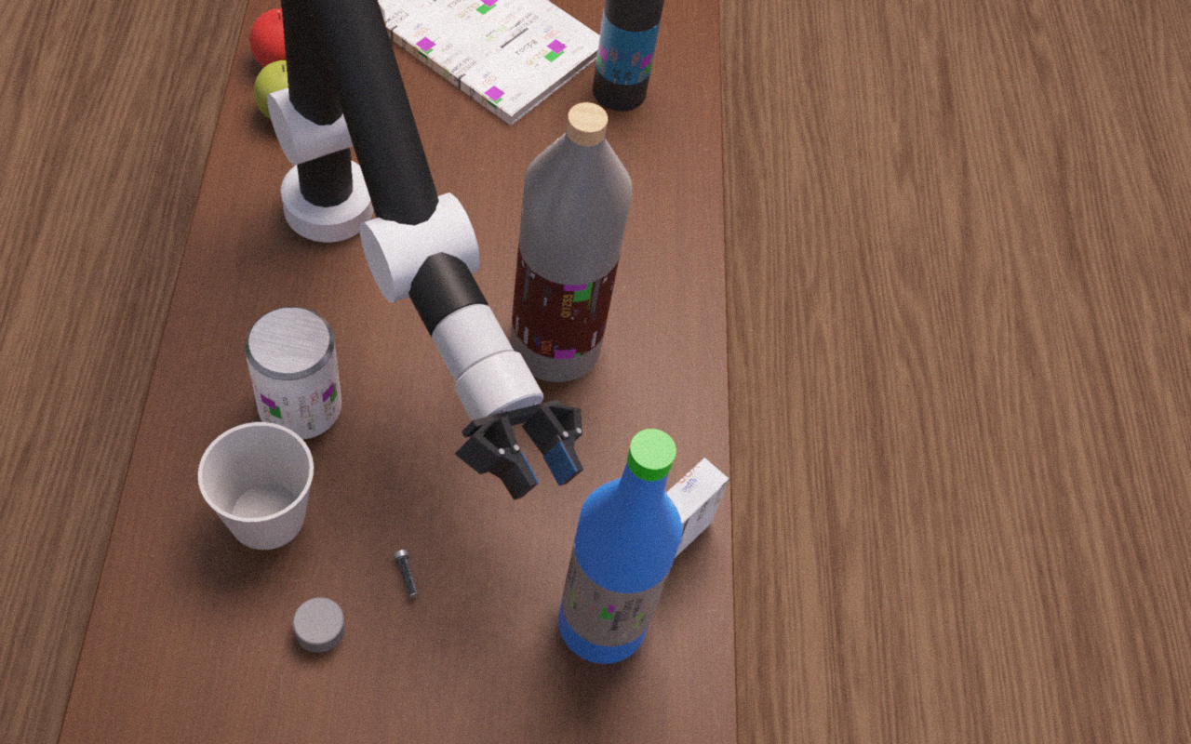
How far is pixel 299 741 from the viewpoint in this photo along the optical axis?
3.356 ft

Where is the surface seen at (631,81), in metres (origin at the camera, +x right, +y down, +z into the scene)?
(0.038, -0.309, 1.384)

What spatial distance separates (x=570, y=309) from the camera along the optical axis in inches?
44.33

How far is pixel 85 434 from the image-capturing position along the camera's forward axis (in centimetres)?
207.7

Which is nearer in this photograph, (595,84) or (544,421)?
(544,421)

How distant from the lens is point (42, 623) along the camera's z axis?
1907mm

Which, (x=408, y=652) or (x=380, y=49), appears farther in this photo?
(x=408, y=652)

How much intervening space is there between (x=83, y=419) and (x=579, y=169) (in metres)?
1.373

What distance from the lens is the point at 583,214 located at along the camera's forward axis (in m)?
1.026

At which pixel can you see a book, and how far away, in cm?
(495,47), 143.1 cm

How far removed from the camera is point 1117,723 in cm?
199.9

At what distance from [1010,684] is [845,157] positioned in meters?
1.077

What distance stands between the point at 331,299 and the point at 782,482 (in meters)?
1.105

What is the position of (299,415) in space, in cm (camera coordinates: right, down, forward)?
(-25.6, 3.7, 112.4)

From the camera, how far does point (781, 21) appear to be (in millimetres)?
2764

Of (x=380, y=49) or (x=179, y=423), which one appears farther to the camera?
(x=179, y=423)

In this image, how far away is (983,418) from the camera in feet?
7.465

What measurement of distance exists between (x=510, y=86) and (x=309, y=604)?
24.36 inches
